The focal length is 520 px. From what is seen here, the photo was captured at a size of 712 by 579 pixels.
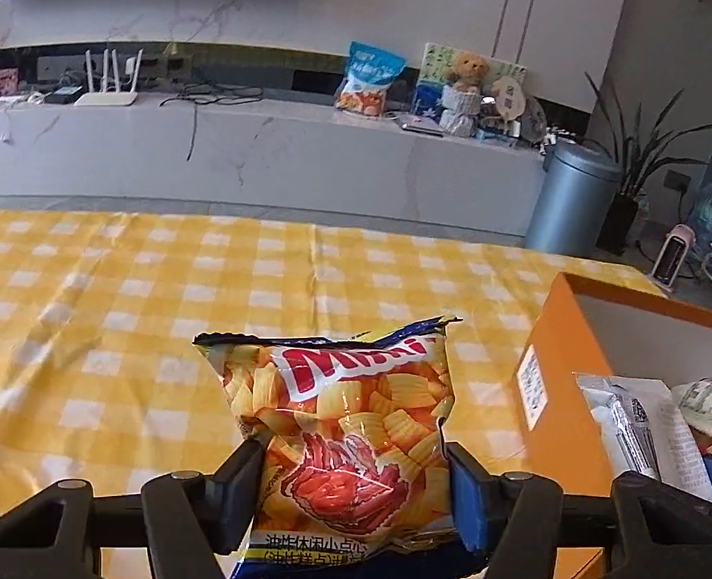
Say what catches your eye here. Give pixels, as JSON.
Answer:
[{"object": "packet", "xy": [644, 430]}]

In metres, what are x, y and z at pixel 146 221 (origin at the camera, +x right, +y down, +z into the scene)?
(-0.245, -0.083, 0.576)

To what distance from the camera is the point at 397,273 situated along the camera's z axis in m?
0.561

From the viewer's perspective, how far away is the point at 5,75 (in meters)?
1.454

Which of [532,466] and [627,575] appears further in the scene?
[532,466]

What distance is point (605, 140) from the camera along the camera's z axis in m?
1.884

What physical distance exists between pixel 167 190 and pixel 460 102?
0.980 m

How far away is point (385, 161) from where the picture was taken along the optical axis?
1601 mm

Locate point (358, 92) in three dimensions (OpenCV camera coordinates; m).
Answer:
(0.008, -0.659, 1.654)

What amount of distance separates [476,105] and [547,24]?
1.528ft

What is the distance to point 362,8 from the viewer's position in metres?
1.554

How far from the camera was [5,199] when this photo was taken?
1.413 m

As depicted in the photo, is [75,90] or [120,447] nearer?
[120,447]

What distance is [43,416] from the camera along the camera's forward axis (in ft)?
1.007

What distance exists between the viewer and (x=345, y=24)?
158.3 cm

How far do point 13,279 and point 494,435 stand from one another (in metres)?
0.463

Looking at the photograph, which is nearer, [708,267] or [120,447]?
[120,447]

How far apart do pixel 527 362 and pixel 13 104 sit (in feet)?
5.651
